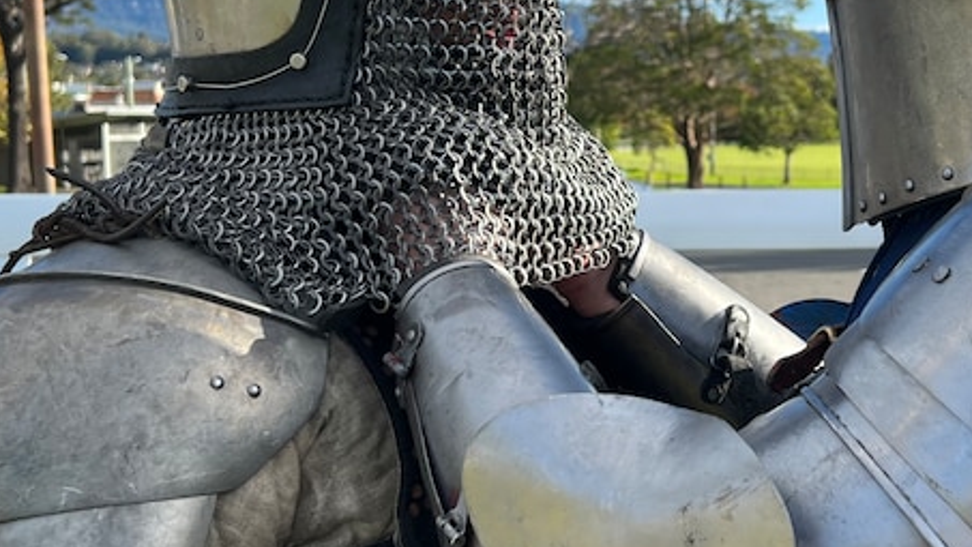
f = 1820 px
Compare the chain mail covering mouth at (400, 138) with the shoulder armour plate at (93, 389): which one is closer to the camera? the shoulder armour plate
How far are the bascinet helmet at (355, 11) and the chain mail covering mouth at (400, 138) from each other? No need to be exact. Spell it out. three inches
